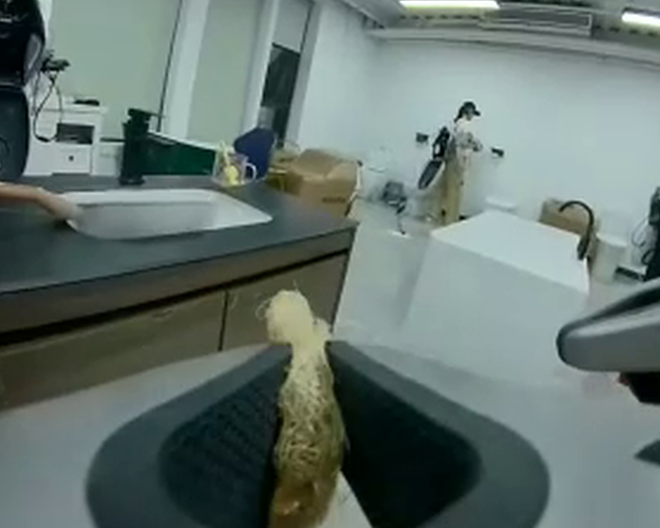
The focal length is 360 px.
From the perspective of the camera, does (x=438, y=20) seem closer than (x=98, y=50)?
No

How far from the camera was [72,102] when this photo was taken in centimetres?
207.9

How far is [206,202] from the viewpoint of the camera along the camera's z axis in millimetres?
633

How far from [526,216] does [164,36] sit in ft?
15.445

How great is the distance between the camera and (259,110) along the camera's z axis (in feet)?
13.570

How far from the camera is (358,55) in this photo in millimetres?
4688

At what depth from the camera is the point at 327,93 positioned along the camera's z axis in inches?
181.08

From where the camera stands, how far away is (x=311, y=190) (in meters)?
3.381

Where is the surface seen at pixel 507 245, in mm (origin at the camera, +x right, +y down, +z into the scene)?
(999, -76, 1944)

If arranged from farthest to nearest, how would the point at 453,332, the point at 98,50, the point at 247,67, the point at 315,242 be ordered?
the point at 247,67
the point at 98,50
the point at 453,332
the point at 315,242

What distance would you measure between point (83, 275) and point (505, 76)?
503.6 cm

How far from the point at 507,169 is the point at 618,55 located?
6.433 feet

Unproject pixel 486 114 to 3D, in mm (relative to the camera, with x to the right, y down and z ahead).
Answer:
(2118, -1888, 4279)

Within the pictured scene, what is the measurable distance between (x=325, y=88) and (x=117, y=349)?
4806 millimetres

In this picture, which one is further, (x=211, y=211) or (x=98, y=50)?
(x=98, y=50)

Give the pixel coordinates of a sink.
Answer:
(110,200)

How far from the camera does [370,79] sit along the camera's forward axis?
4.935m

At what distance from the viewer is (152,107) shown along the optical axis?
3.097 m
